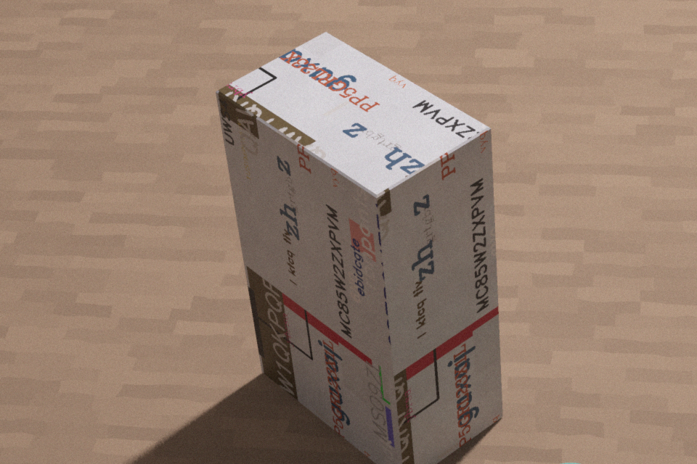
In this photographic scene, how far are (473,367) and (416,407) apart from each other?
3.4 centimetres

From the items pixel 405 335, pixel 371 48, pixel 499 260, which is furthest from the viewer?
pixel 371 48

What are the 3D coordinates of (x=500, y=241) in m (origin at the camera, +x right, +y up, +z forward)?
(0.079, -0.005, 0.900)

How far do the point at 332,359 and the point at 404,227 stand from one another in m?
0.104

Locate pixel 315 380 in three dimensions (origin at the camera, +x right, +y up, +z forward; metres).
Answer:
(-0.015, -0.068, 0.795)

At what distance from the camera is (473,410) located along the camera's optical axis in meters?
0.784

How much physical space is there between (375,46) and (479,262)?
34.2 cm

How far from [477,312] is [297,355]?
0.313ft

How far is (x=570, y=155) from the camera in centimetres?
95.1

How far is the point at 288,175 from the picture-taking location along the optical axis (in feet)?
2.352

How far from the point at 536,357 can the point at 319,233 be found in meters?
0.163

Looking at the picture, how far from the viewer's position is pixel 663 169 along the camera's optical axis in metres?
0.934

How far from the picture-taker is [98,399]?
0.836 metres

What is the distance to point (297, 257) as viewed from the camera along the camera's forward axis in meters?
0.748

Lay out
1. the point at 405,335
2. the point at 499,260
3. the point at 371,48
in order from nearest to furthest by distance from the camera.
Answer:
the point at 405,335, the point at 499,260, the point at 371,48

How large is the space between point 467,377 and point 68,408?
200 mm

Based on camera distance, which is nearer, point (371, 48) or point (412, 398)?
point (412, 398)

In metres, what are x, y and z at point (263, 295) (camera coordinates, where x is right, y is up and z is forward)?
(-0.039, -0.029, 0.794)

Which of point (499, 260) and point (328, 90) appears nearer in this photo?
point (328, 90)

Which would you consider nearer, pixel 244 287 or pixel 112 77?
pixel 244 287

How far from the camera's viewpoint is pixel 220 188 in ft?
3.133

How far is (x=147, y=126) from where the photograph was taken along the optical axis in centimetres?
100.6

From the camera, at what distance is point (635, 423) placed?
0.794 meters
